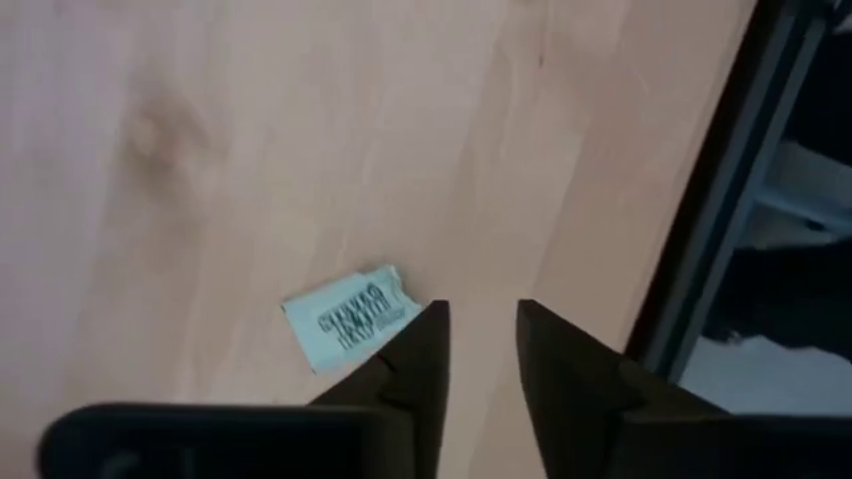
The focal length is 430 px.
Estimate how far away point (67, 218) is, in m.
0.185
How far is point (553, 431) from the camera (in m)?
0.080
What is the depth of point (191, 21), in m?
0.176
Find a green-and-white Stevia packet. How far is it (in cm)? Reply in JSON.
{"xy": [350, 314], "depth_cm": 18.8}
